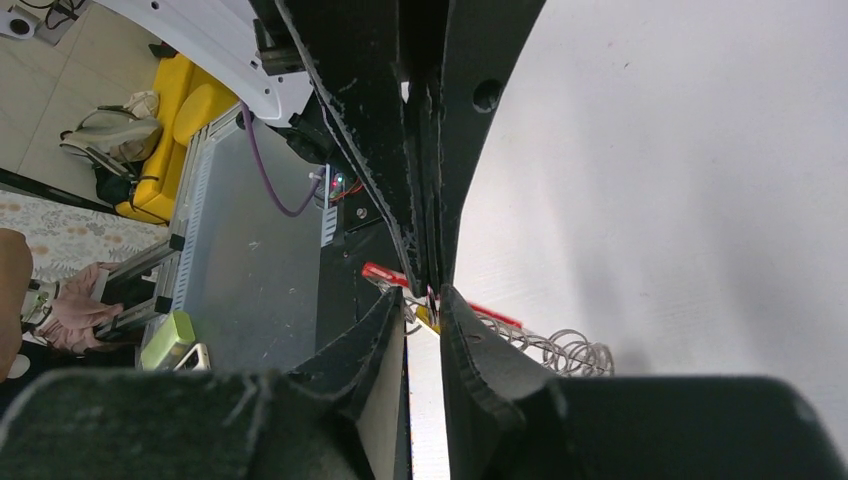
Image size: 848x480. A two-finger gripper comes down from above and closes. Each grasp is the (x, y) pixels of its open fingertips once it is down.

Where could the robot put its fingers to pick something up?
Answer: [[527, 357], [545, 323]]

